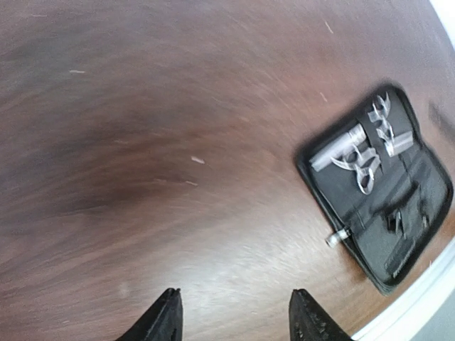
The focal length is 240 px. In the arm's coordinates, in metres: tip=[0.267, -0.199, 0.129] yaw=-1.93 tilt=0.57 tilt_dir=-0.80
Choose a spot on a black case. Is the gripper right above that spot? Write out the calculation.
Black case: at (413, 184)
Spot straight below the gripper: (201, 246)
Gap right in the picture ≈ 0.291 m
Gap up in the picture ≈ 0.059 m
Picture right, in the arm's axes = (cos(yaw), sin(yaw)) = (cos(-1.93), sin(-1.93)) = (-0.352, -0.936)
Picture up, in the arm's axes = (-sin(yaw), cos(yaw)) = (0.936, -0.352)
Move = gap right * picture right + gap up * picture up = 0.291 * (-0.352, -0.936) + 0.059 * (0.936, -0.352) = (-0.047, -0.293) m
Target = tip + move = (0.267, -0.199) + (-0.047, -0.293) = (0.220, -0.492) m
Length of the move = sqrt((-0.047)^2 + (-0.293)^2) = 0.297 m
Lined up (within 0.02 m)? 0.297 >= 0.02, so no
